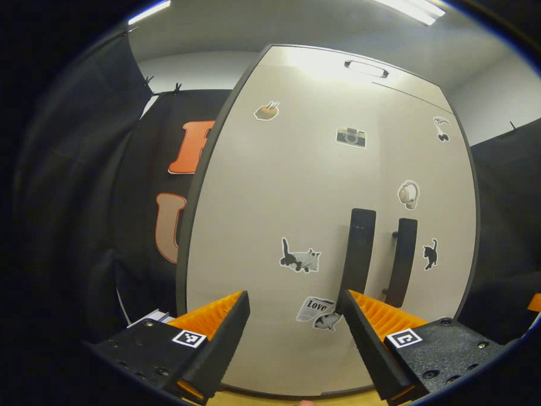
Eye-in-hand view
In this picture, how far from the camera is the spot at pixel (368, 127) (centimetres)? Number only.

26.8

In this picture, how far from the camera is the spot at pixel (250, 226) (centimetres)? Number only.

24.5

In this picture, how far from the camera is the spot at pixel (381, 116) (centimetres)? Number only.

27.2

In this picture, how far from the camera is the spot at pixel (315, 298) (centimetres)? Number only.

21.9

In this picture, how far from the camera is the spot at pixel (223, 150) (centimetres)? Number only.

27.1

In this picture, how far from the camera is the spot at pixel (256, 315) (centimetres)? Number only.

22.0

